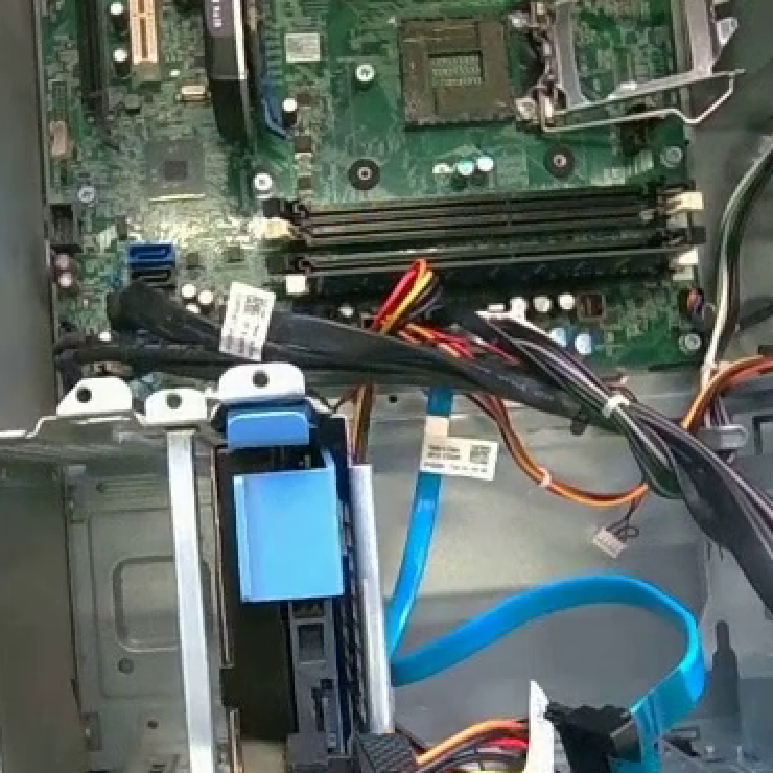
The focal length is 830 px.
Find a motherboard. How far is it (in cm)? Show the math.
Location: (291, 120)
Edges: (47, 155), (688, 155)
Apparent size = 688 - 47 = 641 px
Actual size ~ 24.3 cm
Depth = focal length * actual size / apparent size = 830 * 24.3 / 641 = 31.5 cm
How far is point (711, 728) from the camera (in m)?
0.321
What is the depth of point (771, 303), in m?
0.323
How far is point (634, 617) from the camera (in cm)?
32.5
